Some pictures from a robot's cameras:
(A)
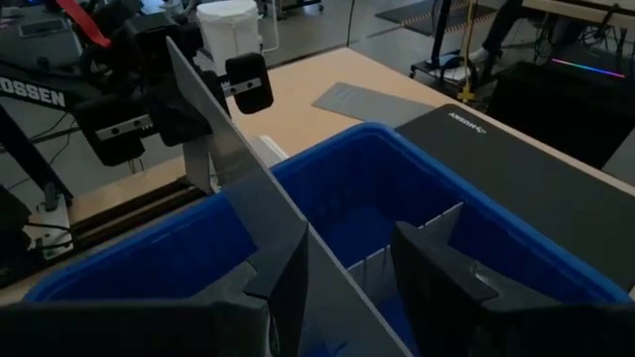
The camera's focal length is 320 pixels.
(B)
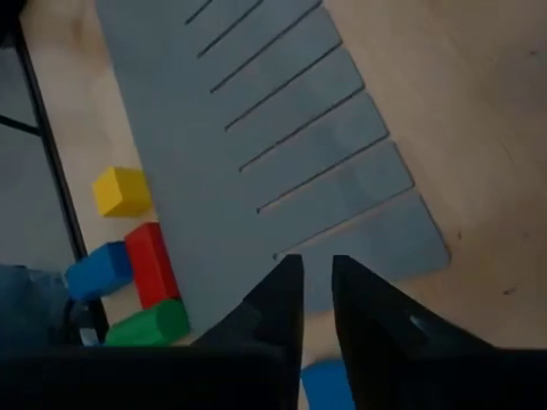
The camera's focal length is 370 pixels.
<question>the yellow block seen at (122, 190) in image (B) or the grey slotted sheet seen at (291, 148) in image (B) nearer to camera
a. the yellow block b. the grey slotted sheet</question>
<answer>b</answer>
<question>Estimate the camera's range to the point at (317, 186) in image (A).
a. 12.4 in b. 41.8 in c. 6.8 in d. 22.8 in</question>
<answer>d</answer>
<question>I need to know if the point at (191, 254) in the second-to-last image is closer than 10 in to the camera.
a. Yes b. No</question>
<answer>b</answer>
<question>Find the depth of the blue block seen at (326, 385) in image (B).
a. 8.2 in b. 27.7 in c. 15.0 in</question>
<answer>a</answer>
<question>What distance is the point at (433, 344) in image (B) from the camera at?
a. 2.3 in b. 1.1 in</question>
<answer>a</answer>
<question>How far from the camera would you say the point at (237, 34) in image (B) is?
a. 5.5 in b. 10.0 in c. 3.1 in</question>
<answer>b</answer>
